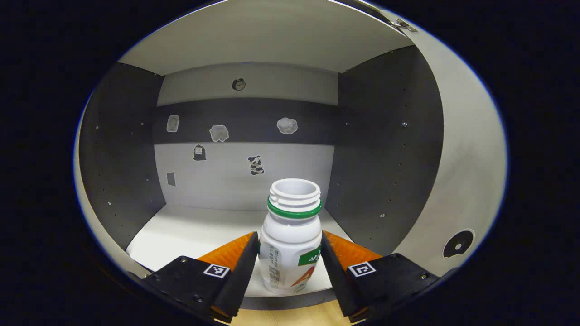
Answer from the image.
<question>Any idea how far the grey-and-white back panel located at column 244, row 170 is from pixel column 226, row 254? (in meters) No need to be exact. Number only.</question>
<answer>0.27</answer>
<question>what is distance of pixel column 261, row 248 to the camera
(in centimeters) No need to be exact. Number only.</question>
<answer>10</answer>
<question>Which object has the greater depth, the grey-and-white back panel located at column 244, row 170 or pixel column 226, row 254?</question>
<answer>grey-and-white back panel located at column 244, row 170</answer>
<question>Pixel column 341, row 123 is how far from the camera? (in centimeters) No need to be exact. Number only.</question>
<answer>32</answer>
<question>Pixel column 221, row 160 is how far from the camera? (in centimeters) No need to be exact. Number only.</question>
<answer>32</answer>
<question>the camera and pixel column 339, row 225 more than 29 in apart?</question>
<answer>No.</answer>
